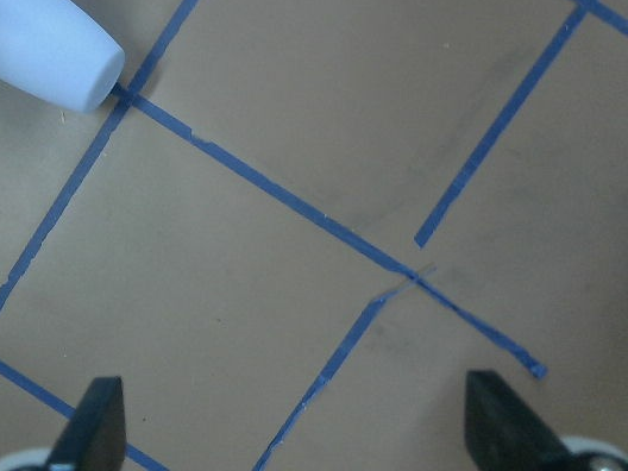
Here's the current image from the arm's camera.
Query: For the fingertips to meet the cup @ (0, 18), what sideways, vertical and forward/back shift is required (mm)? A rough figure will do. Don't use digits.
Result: One hundred seventy millimetres left, one hundred forty-four millimetres up, two hundred millimetres forward
